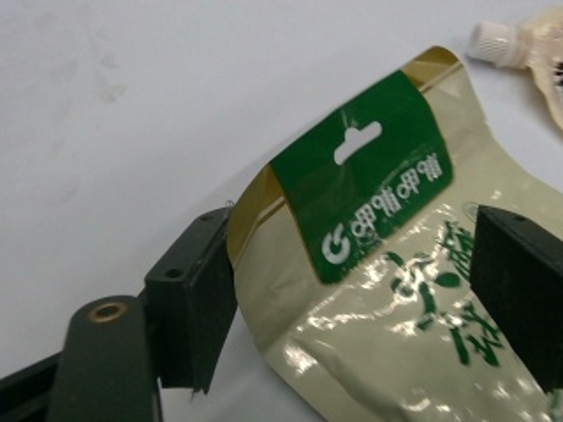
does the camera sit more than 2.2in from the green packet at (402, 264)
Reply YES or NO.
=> YES
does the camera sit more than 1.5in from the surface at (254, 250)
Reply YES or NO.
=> YES
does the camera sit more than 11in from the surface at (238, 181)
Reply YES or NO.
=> NO
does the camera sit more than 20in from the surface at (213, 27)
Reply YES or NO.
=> NO
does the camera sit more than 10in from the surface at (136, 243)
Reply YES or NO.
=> NO
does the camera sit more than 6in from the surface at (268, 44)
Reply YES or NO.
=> YES
